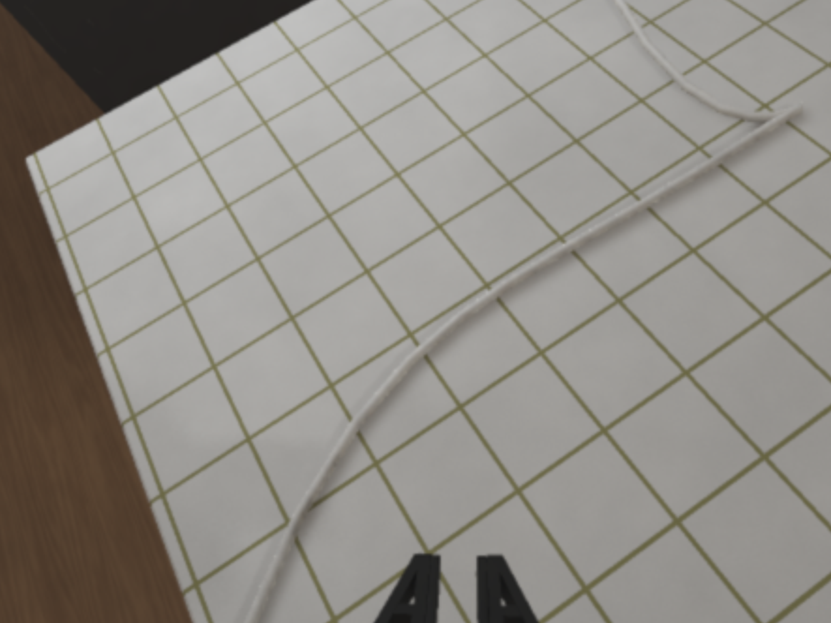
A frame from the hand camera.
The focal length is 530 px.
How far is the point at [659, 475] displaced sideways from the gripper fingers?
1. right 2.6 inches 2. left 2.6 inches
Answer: 1.
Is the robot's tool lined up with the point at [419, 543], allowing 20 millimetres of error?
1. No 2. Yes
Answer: 1.
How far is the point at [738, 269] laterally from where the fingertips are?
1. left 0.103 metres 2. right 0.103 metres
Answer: 2.
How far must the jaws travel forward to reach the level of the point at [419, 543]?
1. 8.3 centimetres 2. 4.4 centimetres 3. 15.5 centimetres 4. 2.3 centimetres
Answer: 2.
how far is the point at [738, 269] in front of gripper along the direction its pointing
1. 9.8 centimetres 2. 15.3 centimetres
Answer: 1.
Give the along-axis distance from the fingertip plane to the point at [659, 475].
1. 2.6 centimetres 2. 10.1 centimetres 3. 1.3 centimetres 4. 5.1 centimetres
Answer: 4.
